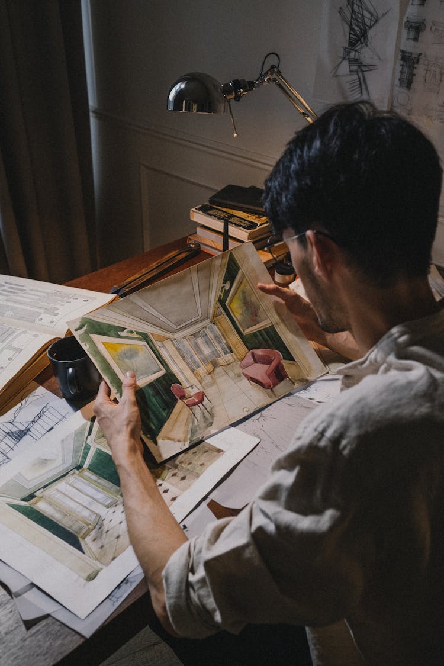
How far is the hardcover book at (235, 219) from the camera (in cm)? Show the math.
Endpoints: (189, 213), (271, 233)
Actual size: about 22.7 cm
Size in pixels = sqrt((271 - 189)^2 + (233 - 213)^2) = 84 px
Focal length: about 490 px
Distance = focal length * actual size / size in pixels = 490 * 22.7 / 84 = 132.4 cm
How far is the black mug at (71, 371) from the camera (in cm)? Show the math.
Endpoints: (59, 339), (89, 402)
Actual size: about 12.0 cm
Size in pixels = sqrt((89 - 59)^2 + (402 - 339)^2) = 70 px
Distance = focal length * actual size / size in pixels = 490 * 12.0 / 70 = 84.0 cm
